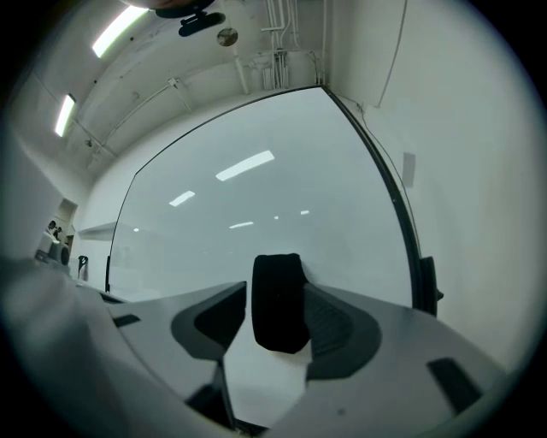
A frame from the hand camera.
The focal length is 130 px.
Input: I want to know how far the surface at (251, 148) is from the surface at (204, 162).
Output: Roughly 13.8 centimetres in a straight line.
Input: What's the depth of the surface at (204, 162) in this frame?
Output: I'd say 29.9 centimetres.
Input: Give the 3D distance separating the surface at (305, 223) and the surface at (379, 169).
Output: Just about 15.4 centimetres.
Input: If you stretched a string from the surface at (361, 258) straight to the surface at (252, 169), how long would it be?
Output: About 22.9 centimetres apart.
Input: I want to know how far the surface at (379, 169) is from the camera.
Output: It's 16.7 centimetres away.
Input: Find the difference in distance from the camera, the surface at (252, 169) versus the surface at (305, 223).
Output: It's 6.4 centimetres deeper.
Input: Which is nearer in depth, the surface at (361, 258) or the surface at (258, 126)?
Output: The surface at (361, 258), I think.
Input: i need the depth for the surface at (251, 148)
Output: It's roughly 26.3 centimetres from the lens.
